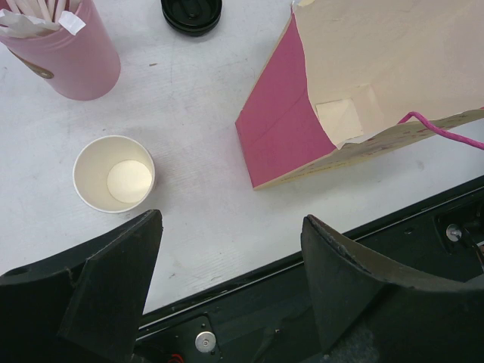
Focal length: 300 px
1. Across the image, toward the open bag at 363,91, which way does the lidless brown paper cup need to go? Left or right?
Right
2. Against the open bag at 363,91, is the lidless brown paper cup down or up in the picture?
Down
